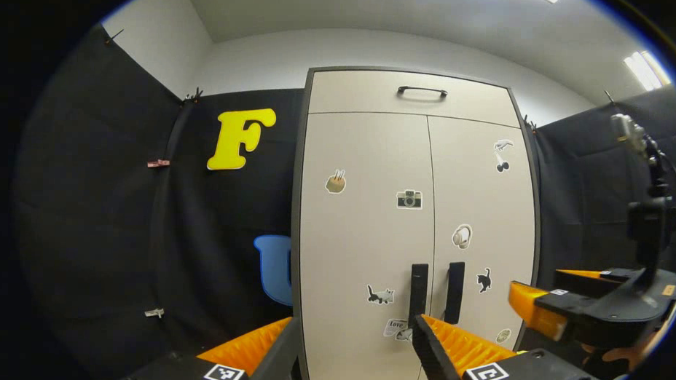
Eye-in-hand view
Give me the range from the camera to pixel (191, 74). 970 millimeters
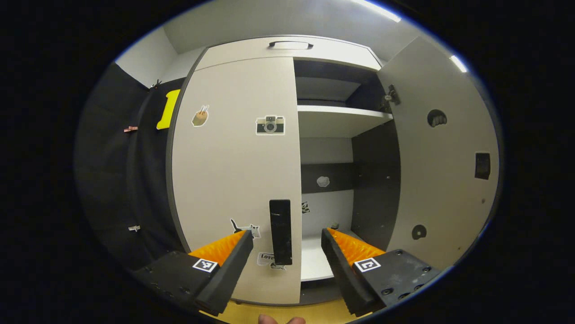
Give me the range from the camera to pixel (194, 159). 228 millimeters
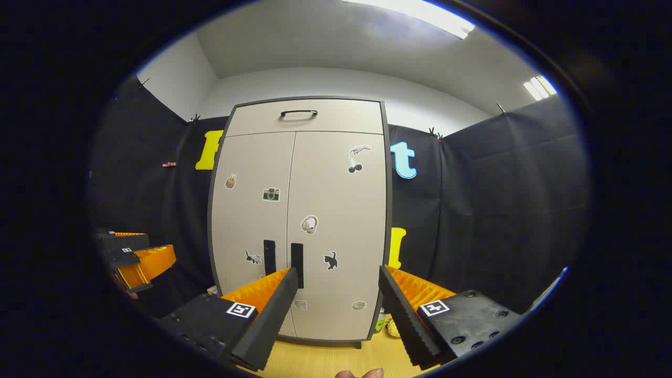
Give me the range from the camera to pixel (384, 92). 1307 millimeters
